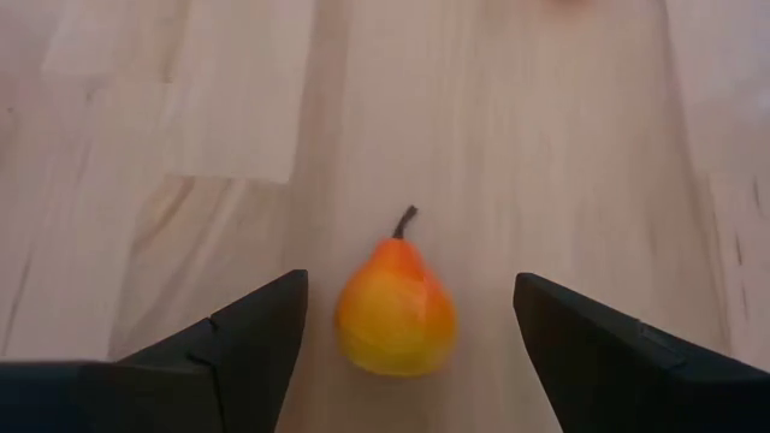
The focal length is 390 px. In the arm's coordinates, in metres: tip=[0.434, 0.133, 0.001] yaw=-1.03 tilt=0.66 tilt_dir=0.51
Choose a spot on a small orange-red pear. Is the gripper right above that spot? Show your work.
Small orange-red pear: pixel (396, 308)
Going straight down, the gripper lands at: (419, 285)
Error right in the picture ≈ -0.007 m
Error up in the picture ≈ -0.008 m
Picture right, in the arm's axes = (cos(yaw), sin(yaw)) = (cos(-1.03), sin(-1.03)) = (0.515, -0.857)
Picture up, in the arm's axes = (-sin(yaw), cos(yaw)) = (0.857, 0.515)
Move = error right × picture right + error up × picture up = -0.007 × (0.515, -0.857) + (-0.008) × (0.857, 0.515) = (-0.010, 0.002) m
Goal = tip + move = (0.434, 0.133) + (-0.010, 0.002) = (0.424, 0.135) m
Distance to move = √((-0.010)² + 0.002²) = 0.010 m
Lined up (within 0.02 m)? 0.010 < 0.02, so yes
